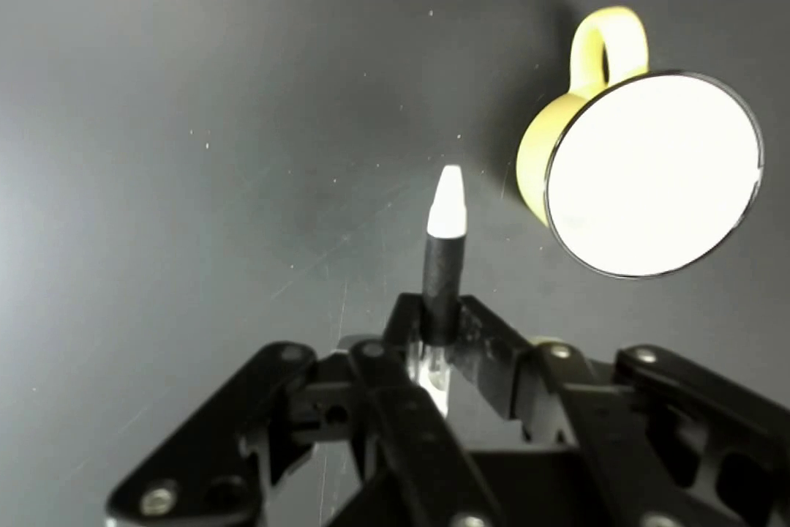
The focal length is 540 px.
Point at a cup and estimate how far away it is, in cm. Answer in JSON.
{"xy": [641, 158], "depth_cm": 24.1}
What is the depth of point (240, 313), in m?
0.38
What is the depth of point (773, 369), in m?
0.36
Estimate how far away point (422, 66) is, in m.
0.32
